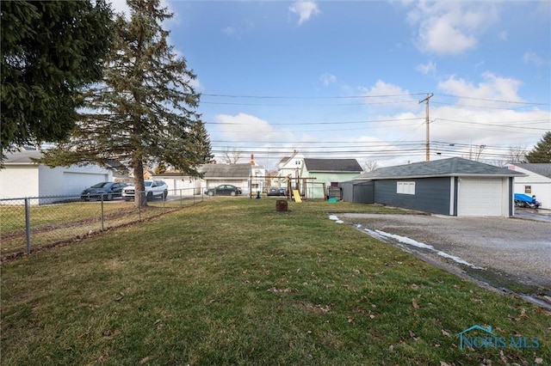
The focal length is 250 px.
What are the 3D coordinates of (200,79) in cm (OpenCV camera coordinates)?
(-461, -635, 1535)

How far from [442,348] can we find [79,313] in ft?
12.8

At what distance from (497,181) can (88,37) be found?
60.9ft

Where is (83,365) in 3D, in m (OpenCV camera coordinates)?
(-1.61, 1.53, 2.11)

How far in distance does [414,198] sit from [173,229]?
15.1m

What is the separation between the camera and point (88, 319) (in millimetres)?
2781

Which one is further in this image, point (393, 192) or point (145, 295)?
point (393, 192)

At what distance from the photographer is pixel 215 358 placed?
220 centimetres

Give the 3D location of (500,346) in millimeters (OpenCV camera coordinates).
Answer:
(2204, 1605, 2457)

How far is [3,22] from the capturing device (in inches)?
93.0

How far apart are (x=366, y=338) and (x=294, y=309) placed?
2.86ft

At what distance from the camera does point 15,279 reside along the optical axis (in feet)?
12.7

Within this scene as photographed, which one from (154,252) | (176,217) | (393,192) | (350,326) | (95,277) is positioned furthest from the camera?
(393,192)

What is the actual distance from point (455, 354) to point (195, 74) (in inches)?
635

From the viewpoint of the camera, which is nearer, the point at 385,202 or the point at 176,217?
the point at 176,217

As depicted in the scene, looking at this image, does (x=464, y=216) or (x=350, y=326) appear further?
(x=464, y=216)

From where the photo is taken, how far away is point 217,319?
2.82m

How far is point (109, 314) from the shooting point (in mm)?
2895

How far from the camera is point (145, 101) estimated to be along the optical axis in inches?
543

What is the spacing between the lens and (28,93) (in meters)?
2.78

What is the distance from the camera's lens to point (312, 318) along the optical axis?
114 inches

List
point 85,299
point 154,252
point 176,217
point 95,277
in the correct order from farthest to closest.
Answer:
point 176,217 → point 154,252 → point 95,277 → point 85,299

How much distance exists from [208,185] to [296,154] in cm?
2506
